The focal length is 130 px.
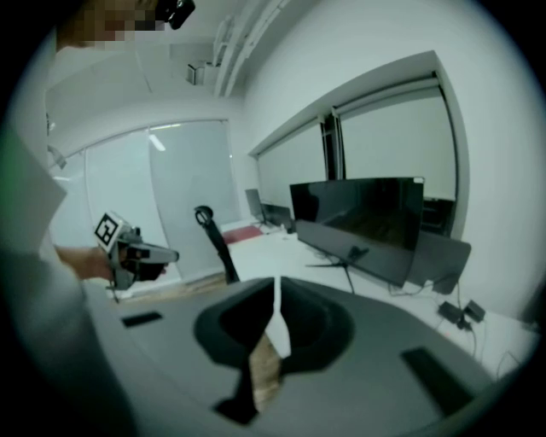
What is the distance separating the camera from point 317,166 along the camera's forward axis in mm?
1016

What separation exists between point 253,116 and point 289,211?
57.05 inches

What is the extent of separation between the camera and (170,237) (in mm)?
1555

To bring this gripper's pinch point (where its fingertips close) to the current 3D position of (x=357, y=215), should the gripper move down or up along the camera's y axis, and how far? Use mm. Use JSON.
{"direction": "up", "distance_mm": 53}

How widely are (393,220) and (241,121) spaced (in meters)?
2.356

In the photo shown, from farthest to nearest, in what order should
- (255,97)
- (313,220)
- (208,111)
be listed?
1. (208,111)
2. (255,97)
3. (313,220)

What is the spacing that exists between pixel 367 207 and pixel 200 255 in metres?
2.157

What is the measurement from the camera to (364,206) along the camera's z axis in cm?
38.2

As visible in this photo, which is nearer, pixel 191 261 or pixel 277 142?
pixel 277 142

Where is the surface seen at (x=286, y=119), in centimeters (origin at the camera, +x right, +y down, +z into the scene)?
(9.1, -84.2, 98.2)

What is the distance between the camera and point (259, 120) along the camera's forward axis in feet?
4.571

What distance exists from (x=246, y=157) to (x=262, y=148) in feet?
1.263

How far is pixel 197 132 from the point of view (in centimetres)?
154.7

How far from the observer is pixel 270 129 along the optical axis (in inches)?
48.89

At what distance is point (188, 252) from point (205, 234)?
0.382 meters

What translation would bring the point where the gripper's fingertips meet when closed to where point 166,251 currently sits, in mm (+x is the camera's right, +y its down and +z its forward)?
(-215, 20, 105)

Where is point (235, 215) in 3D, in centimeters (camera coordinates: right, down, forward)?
(-64.0, 0.0, 201.1)

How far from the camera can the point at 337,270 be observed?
2.030ft

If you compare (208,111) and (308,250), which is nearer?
(308,250)

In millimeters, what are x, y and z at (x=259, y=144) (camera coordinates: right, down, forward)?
(-211, -926, 1555)

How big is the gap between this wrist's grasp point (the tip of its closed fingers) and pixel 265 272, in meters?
0.657

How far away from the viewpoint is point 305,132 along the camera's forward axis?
102.8 cm

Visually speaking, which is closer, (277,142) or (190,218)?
(277,142)

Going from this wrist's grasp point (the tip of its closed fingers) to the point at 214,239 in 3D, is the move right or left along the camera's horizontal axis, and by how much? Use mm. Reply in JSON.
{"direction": "left", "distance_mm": 444}

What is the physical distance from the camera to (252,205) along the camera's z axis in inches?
61.49

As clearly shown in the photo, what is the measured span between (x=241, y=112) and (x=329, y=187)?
2214mm

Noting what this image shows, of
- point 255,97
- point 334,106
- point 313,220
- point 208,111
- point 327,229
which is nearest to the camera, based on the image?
point 327,229
